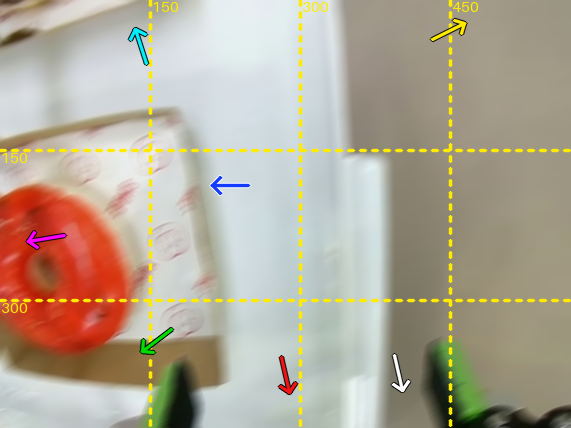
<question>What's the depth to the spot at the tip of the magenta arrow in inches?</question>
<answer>7.2 inches</answer>
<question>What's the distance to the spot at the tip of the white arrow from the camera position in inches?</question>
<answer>8.9 inches</answer>
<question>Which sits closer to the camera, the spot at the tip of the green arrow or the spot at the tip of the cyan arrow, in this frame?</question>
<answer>The spot at the tip of the cyan arrow</answer>
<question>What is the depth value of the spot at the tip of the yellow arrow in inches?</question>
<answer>7.0 inches</answer>
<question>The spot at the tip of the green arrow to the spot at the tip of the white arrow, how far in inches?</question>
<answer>5.8 inches</answer>
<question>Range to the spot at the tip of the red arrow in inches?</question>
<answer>8.8 inches</answer>
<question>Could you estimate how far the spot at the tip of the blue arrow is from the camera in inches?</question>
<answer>7.9 inches</answer>
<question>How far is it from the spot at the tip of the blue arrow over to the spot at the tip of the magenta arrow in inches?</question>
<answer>3.8 inches</answer>
